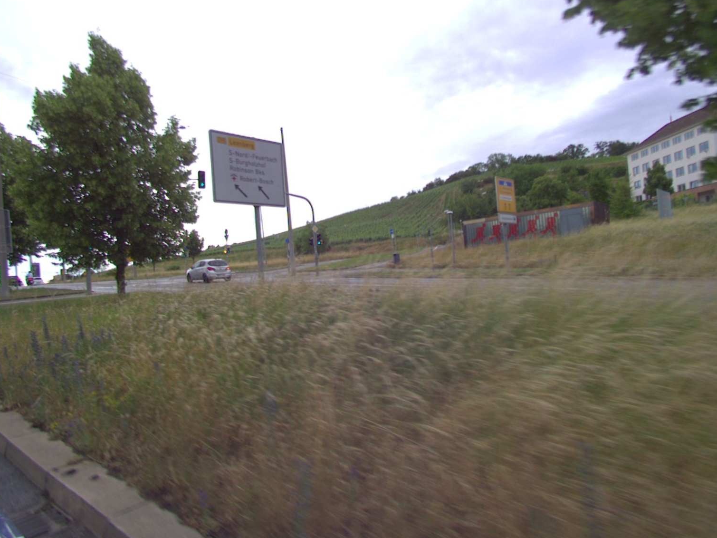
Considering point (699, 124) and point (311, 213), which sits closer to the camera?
point (699, 124)

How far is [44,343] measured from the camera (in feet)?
24.9

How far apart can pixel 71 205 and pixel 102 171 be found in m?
1.38

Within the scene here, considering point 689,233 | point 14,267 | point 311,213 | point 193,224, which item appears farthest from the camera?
point 311,213

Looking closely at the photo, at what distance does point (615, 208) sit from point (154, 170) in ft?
160

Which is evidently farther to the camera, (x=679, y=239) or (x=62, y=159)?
(x=679, y=239)

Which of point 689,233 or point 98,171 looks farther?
point 689,233

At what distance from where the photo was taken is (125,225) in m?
14.2

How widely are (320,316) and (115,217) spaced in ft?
37.5

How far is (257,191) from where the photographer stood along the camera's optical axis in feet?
41.5

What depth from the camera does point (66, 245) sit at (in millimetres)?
13640

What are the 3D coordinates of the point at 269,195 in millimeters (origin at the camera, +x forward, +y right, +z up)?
(12928, -2444, 1953)

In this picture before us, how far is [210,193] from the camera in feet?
37.2

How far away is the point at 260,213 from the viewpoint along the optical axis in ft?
179

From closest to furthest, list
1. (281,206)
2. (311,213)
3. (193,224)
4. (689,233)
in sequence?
(281,206) < (193,224) < (689,233) < (311,213)

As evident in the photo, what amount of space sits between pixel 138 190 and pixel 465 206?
221ft

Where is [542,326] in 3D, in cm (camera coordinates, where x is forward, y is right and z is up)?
(439, 169, -51)

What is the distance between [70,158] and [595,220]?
127ft

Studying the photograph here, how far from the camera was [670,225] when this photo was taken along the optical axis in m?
31.6

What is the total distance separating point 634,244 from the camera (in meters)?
29.2

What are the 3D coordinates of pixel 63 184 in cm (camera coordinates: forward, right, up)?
(1523, -956, 266)

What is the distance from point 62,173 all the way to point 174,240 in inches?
147

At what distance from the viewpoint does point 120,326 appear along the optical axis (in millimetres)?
7455
